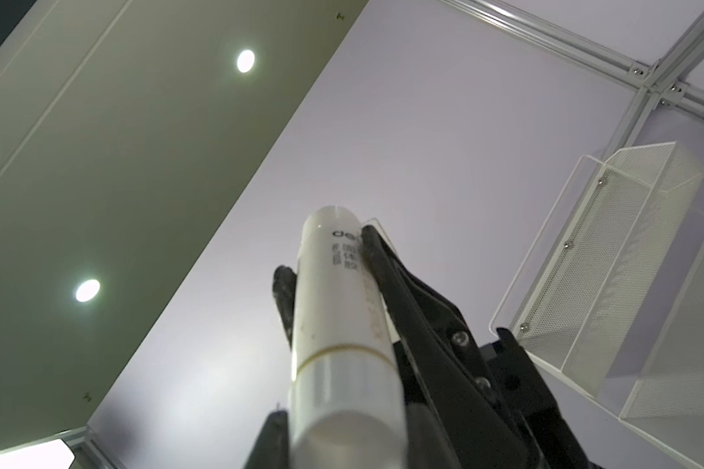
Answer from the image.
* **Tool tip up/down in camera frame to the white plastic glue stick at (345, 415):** up
